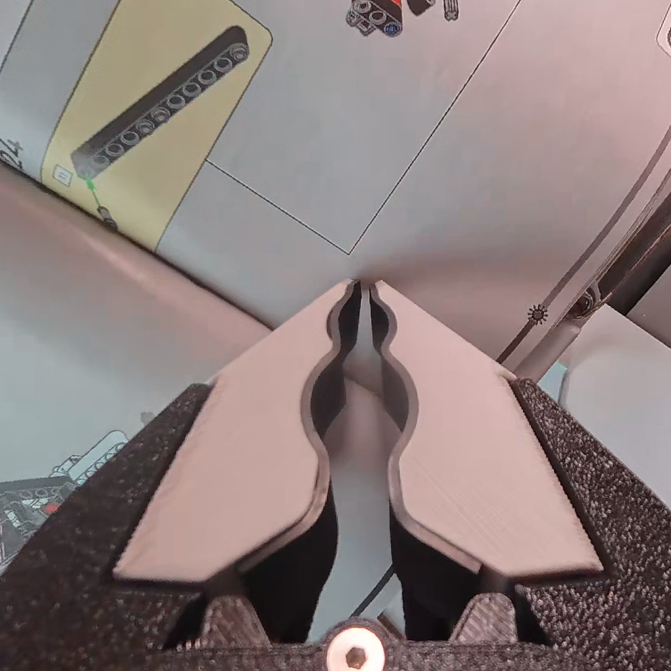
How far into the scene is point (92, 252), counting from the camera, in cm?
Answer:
14.2
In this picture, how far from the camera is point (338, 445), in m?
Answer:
0.145
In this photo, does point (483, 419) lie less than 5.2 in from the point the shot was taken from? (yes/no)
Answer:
Yes
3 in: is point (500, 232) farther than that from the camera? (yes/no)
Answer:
Yes
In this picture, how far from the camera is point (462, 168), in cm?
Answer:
13.9
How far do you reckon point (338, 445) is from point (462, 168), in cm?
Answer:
8.7
